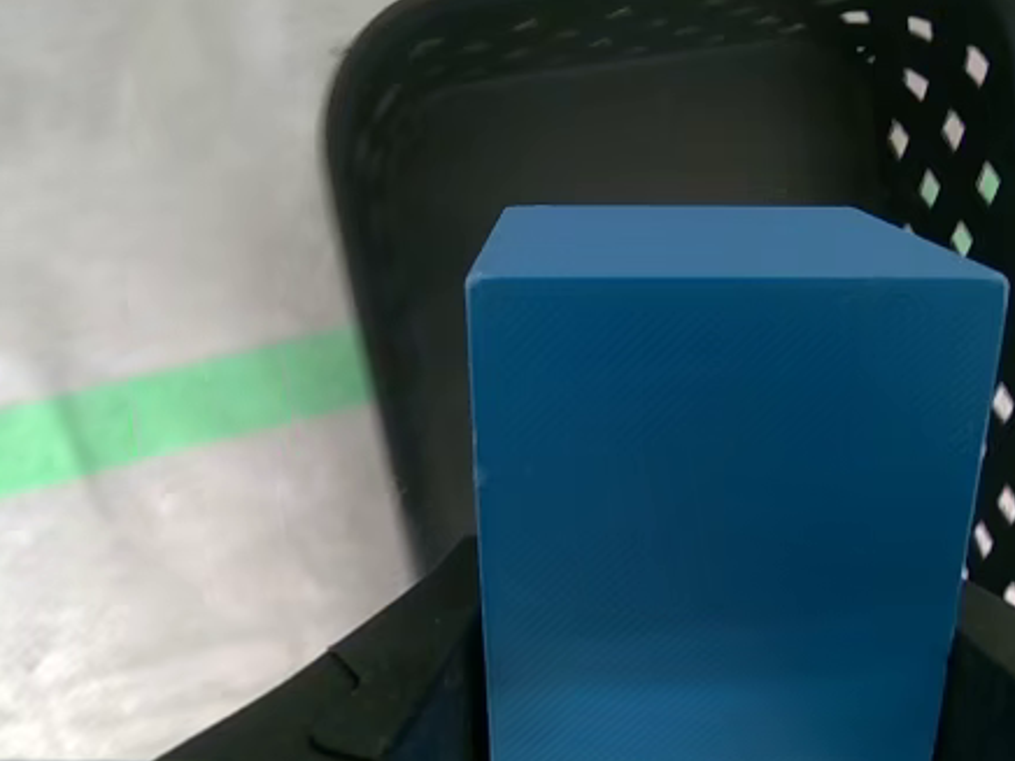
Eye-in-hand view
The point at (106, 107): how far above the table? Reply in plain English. Measured up from the table, the point at (106, 107) is at 0 millimeters.
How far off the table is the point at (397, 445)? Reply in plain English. Relative to the table, the height of the point at (397, 445) is 57 millimeters.
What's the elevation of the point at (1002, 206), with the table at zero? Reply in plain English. The point at (1002, 206) is 48 millimeters above the table.
